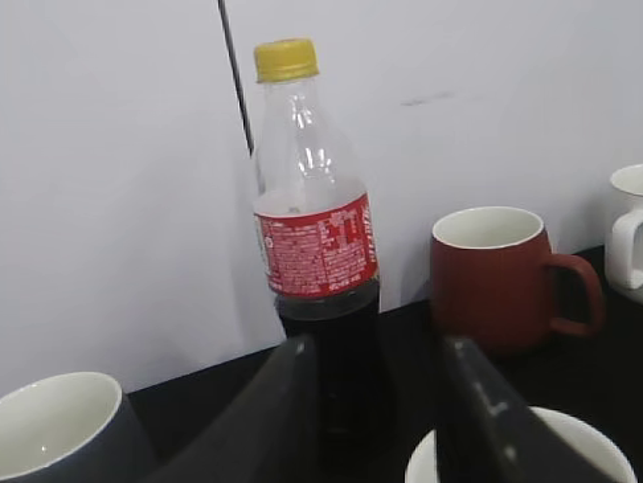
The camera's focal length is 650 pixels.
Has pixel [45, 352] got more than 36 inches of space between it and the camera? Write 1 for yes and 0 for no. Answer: 0
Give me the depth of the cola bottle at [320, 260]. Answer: That's 12.5 inches.
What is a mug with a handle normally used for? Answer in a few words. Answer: Drinking hot drinks
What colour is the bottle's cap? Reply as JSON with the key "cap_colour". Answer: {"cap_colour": "yellow"}
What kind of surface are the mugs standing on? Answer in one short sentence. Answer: They are standing on a black surface in front of a pale wall.
